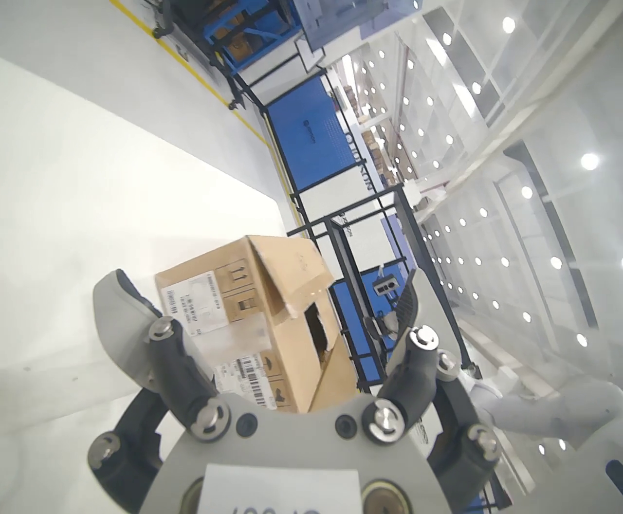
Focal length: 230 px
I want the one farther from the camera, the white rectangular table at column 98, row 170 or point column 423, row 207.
point column 423, row 207
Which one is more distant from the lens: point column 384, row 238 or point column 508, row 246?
point column 508, row 246
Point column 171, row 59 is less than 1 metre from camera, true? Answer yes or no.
No
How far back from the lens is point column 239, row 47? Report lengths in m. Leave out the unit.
2.67
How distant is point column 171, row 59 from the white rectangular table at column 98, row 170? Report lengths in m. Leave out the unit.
2.22
